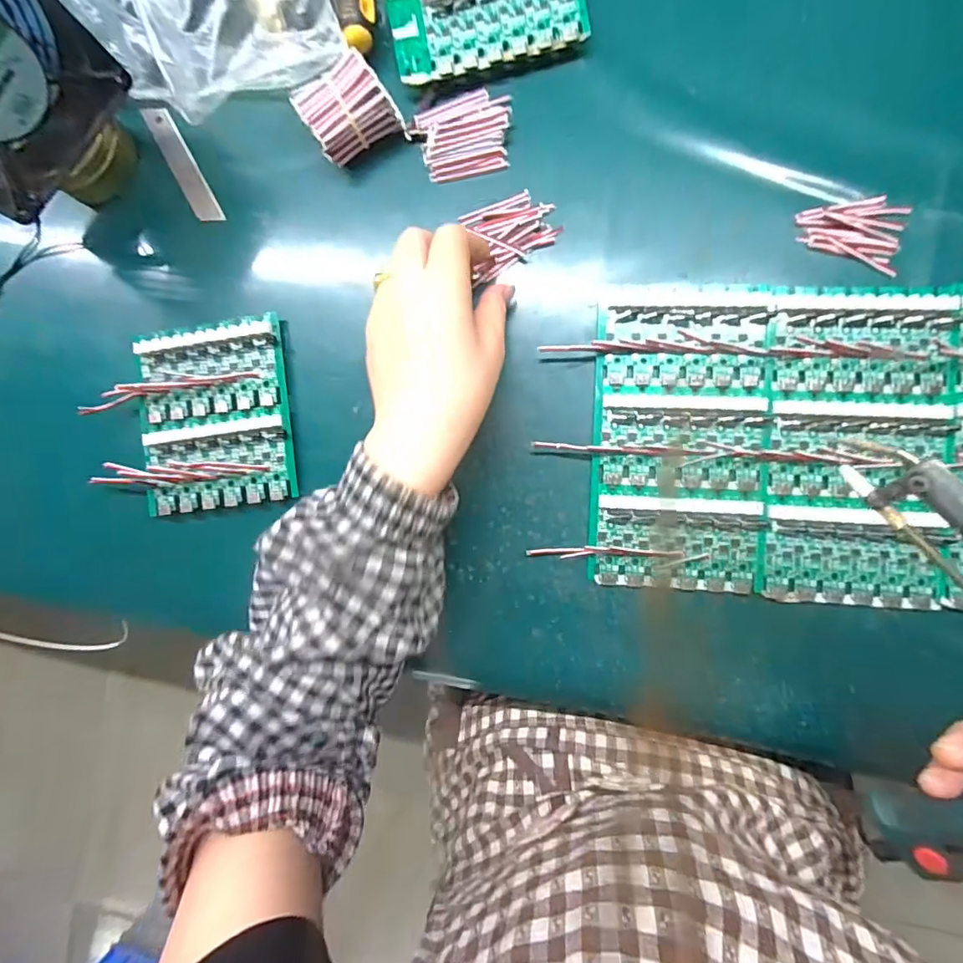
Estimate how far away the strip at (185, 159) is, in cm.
35.8
